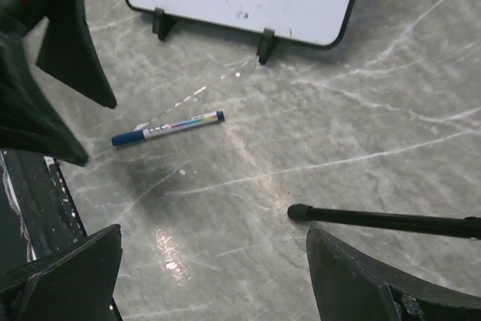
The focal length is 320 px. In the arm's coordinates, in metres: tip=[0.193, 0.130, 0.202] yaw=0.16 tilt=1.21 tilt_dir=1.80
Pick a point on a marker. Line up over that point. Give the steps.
Marker: at (134, 136)
Spot straight below the gripper: (253, 274)
Gap right in the image ≈ -0.142 m
Gap up in the image ≈ 0.168 m
Image right, in the arm's axes = (cos(yaw), sin(yaw)) = (cos(0.16), sin(0.16)) = (0.987, 0.159)
Image up, in the arm's axes = (-sin(yaw), cos(yaw)) = (-0.159, 0.987)
Move = gap right × image right + gap up × image up = -0.142 × (0.987, 0.159) + 0.168 × (-0.159, 0.987) = (-0.167, 0.143) m
New position = tip + move = (0.193, 0.130) + (-0.167, 0.143) = (0.026, 0.273) m
Distance to move = √((-0.167)² + 0.143²) = 0.220 m
Lined up to begin with (within 0.02 m)? 0.220 ≥ 0.02, so no
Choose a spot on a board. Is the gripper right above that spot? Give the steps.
Board: at (315, 22)
Spot straight below the gripper: (253, 274)
Gap right in the image ≈ 0.081 m
Gap up in the image ≈ 0.269 m
Image right, in the arm's axes = (cos(yaw), sin(yaw)) = (cos(0.16), sin(0.16)) = (0.987, 0.159)
Image up, in the arm's axes = (-sin(yaw), cos(yaw)) = (-0.159, 0.987)
Move = gap right × image right + gap up × image up = 0.081 × (0.987, 0.159) + 0.269 × (-0.159, 0.987) = (0.037, 0.278) m
New position = tip + move = (0.193, 0.130) + (0.037, 0.278) = (0.230, 0.408) m
Distance to move = √(0.037² + 0.278²) = 0.280 m
Lined up (within 0.02 m)? 0.280 ≥ 0.02, so no
